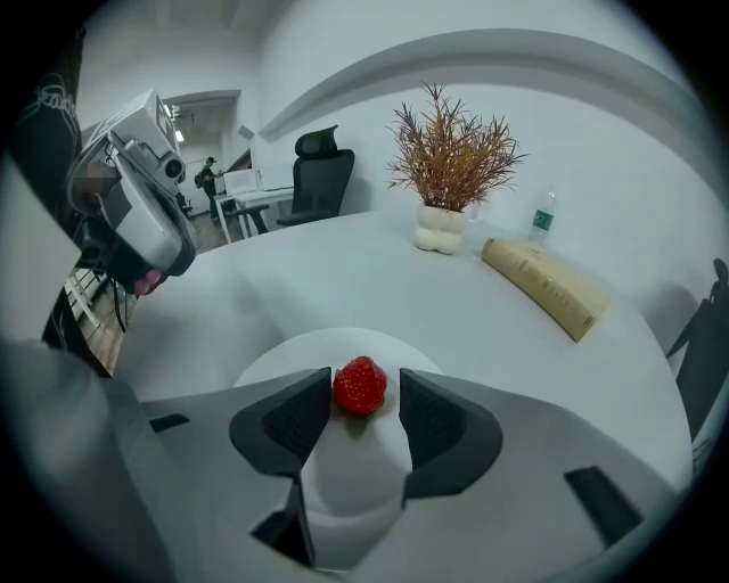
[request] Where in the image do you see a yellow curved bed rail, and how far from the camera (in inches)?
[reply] Not in view.
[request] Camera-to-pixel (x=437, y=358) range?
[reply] 5.0 in.
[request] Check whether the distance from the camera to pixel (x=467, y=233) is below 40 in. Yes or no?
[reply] Yes.
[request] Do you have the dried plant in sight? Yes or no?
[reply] Yes.
